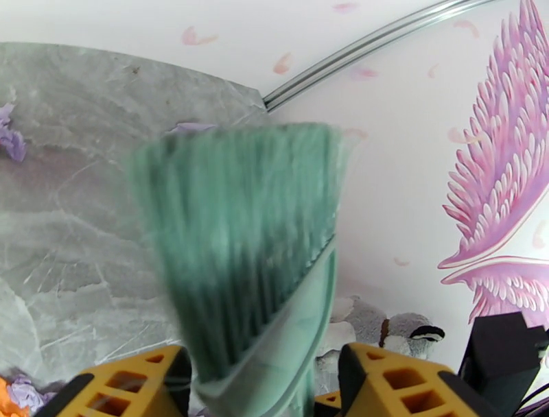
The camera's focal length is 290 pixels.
distance camera to the spot at [133, 151] (cm) = 32.5
camera-to-spot at [494, 210] distance (cm) = 44.2
depth reading for the spot at [245, 94] (cm) = 58.4
the spot at [107, 79] depth (from camera) (cm) = 31.8
Euclidean distance the spot at [133, 151] to the spot at [364, 88] (cm) = 49.0
the spot at [364, 88] vs the spot at [188, 120] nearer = spot at [188, 120]
the spot at [442, 38] to the spot at [107, 79] straight line (cm) = 64.4
